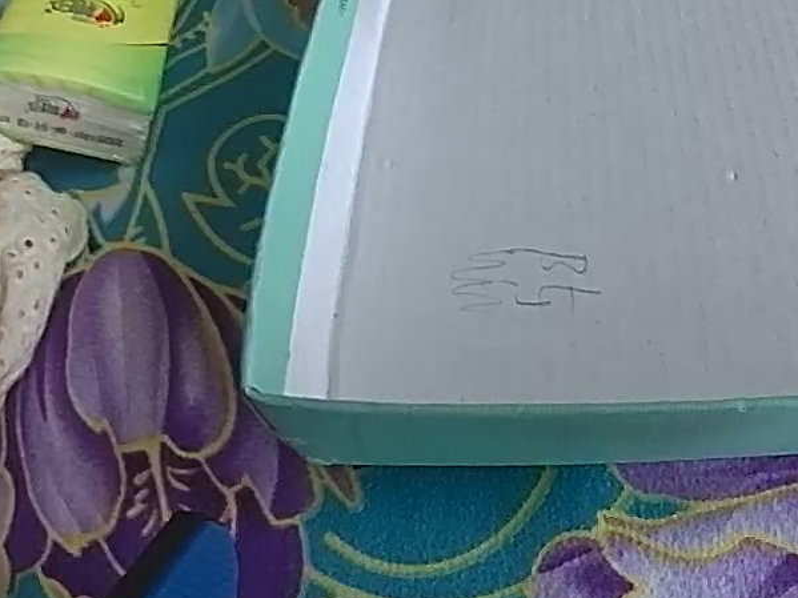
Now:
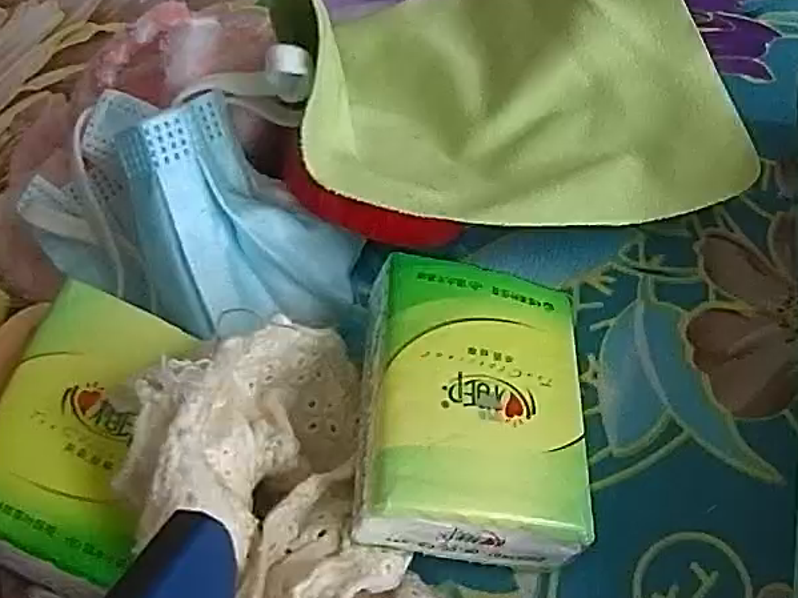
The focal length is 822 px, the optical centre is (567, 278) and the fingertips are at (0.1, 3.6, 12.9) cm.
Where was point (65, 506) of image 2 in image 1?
out of view
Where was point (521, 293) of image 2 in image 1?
out of view
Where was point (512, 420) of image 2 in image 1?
[100, 23]
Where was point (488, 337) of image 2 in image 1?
out of view
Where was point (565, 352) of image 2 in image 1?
out of view
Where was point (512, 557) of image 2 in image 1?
[99, 139]
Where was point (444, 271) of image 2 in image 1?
out of view
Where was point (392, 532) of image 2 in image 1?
out of view
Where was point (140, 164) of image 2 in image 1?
out of view
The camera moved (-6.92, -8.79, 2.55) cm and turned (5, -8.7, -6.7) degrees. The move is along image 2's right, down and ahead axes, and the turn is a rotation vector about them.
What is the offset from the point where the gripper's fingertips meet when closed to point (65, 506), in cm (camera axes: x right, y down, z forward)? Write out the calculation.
Match in image 1: out of view, so can't triangulate
Depth ≈ 12.8 cm
Right of the camera ≈ -9.3 cm
Down from the camera ≈ 4.2 cm
Offset = (right, down, depth) - fingertips = (-9.3, 4.2, 12.8) - (0.1, 3.6, 12.9) = (-9.4, 0.6, -0.1) cm
Between the fingers? no
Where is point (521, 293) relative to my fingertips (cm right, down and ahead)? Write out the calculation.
Match in image 1: out of view, so can't triangulate
Depth ≈ 18.9 cm
Right of the camera = (x - centre x) · depth / focal length = (521 - 567) · 18.9 / 822 = -1.1 cm
Down from the camera = (y - centre y) · depth / focal length = (293 - 278) · 18.9 / 822 = 0.3 cm
Offset = (right, down, depth) - fingertips = (-1.1, 0.3, 18.9) - (0.1, 3.6, 12.9) = (-1.2, -3.3, 6.0) cm
Between the fingers? no
